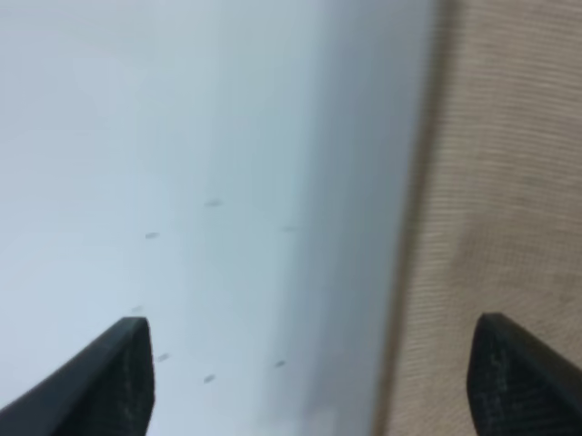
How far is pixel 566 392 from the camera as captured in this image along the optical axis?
0.289 feet

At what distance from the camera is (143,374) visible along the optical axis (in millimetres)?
116

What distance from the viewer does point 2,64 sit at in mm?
215

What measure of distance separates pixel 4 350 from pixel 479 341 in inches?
8.36

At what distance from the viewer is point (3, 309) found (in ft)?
0.789

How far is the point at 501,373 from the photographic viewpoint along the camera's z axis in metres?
0.108

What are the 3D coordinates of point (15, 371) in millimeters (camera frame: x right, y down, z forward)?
(-125, 67, 248)

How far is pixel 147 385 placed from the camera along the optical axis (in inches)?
4.74

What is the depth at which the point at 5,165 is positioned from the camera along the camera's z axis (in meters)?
0.225

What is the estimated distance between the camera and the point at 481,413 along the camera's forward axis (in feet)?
0.388

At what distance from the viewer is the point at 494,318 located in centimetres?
11.7

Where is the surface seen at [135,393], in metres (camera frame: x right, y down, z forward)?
(-0.032, 0.035, 0.112)

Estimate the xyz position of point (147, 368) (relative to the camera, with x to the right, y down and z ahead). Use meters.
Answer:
(-0.032, 0.032, 0.121)
